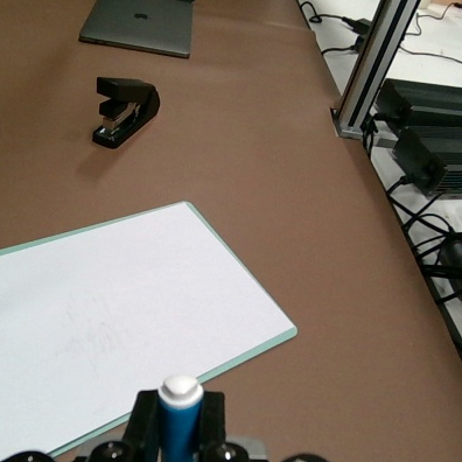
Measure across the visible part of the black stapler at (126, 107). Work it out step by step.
Real size ≈ 8.4 cm
Edges: (124, 141), (129, 80)
Size in the image = √((129 − 124)² + (141 − 80)²) = 61 px
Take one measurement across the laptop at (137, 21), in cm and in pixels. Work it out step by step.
Real size ≈ 21.1 cm
Edges: (88, 14), (190, 30)
Size in the image = √((190 − 88)² + (30 − 14)²) = 103 px
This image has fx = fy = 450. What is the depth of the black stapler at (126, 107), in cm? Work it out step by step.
Depth = focal length × real size ÷ size in the image = 450 × 8.4 ÷ 61 = 62.0 cm
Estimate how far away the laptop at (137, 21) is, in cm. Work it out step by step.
Depth = focal length × real size ÷ size in the image = 450 × 21.1 ÷ 103 = 92.2 cm
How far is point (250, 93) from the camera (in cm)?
81.9
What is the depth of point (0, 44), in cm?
77.8
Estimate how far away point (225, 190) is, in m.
0.600
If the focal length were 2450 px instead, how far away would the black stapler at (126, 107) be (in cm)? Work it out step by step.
Depth = focal length × real size ÷ size in the image = 2450 × 8.4 ÷ 61 = 337.4 cm
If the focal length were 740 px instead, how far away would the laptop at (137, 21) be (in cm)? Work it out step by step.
Depth = focal length × real size ÷ size in the image = 740 × 21.1 ÷ 103 = 151.6 cm
